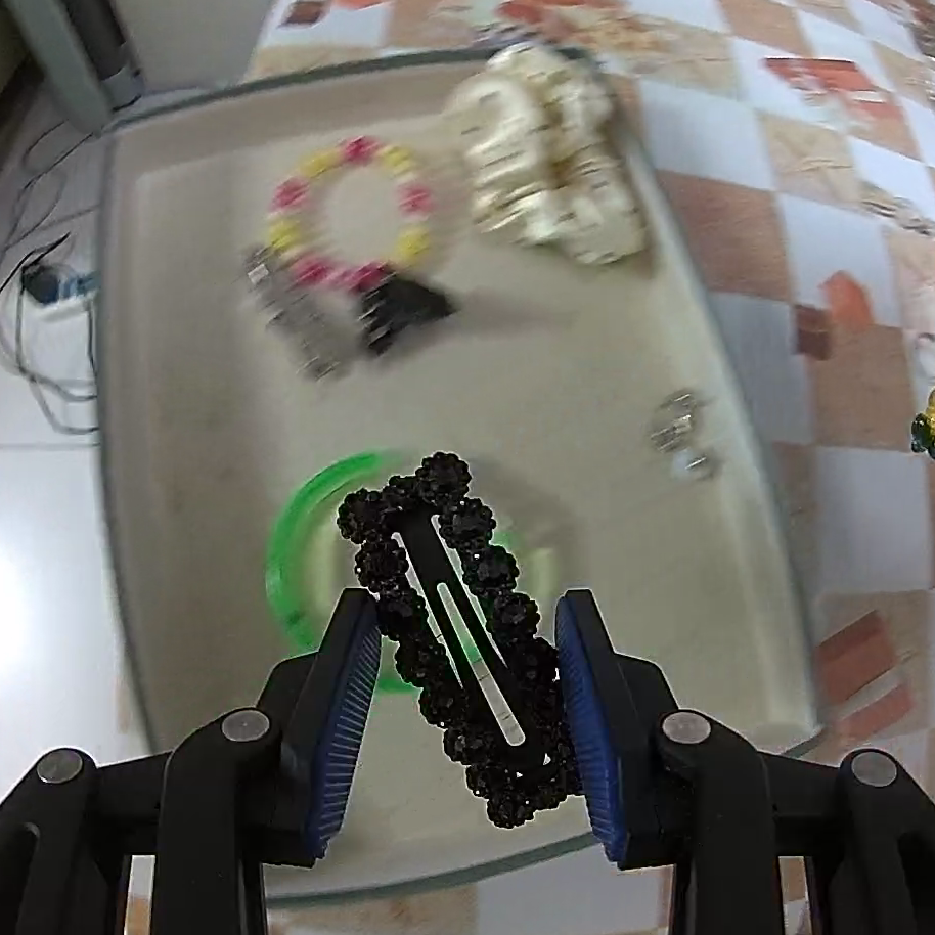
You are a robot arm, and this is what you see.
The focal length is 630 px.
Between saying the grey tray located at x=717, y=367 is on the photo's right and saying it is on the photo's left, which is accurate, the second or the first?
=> The first.
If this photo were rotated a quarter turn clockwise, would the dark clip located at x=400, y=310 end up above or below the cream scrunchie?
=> Above.
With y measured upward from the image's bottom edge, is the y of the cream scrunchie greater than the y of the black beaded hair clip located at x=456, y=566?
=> Yes.
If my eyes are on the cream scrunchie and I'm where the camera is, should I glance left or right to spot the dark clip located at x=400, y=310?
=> Left.
